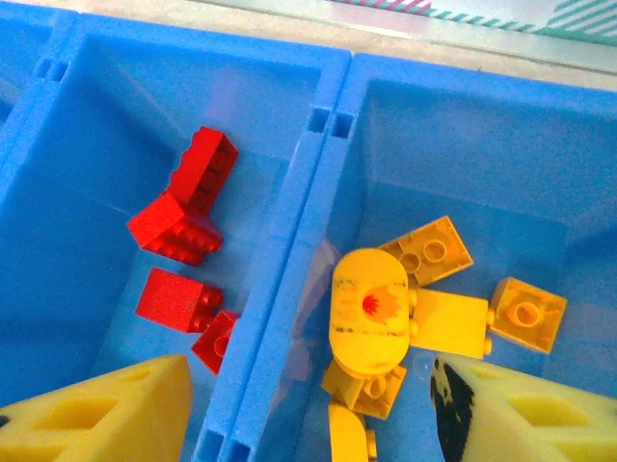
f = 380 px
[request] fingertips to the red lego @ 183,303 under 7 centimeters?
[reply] nope
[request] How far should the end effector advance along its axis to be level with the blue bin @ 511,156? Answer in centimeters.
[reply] 11.6 centimeters
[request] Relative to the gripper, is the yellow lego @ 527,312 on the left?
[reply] nope
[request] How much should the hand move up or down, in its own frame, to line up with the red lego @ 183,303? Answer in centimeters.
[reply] down by 7.0 centimeters
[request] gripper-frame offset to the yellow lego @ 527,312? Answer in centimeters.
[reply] right by 12.4 centimeters, down by 6.1 centimeters, forward by 10.2 centimeters
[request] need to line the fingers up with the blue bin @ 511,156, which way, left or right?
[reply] right
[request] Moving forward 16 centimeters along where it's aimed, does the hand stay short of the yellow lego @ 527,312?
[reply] nope
